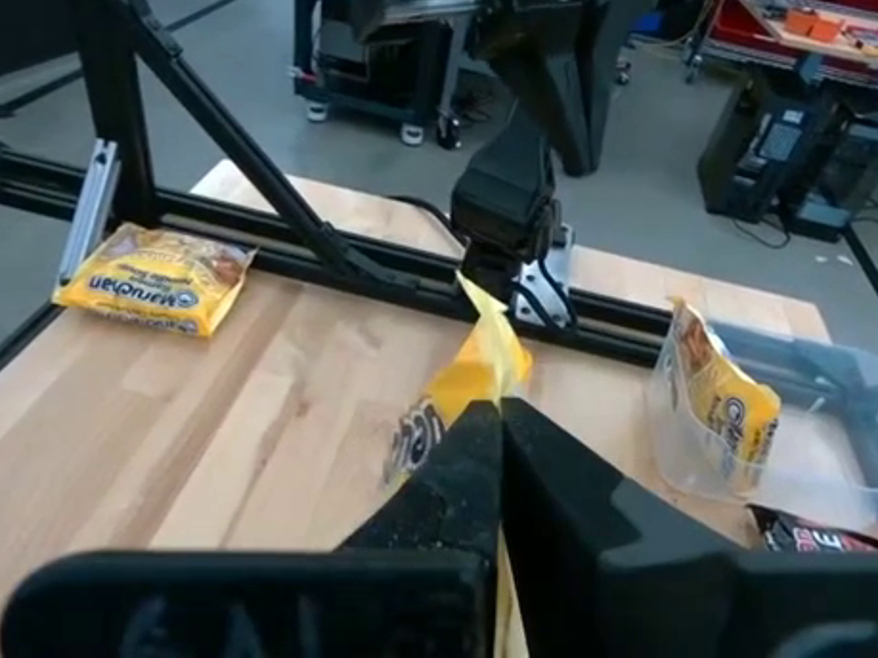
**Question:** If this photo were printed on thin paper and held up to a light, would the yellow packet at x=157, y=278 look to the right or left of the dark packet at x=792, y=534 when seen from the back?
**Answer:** right

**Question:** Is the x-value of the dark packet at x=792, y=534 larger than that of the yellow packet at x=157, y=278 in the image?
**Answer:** yes

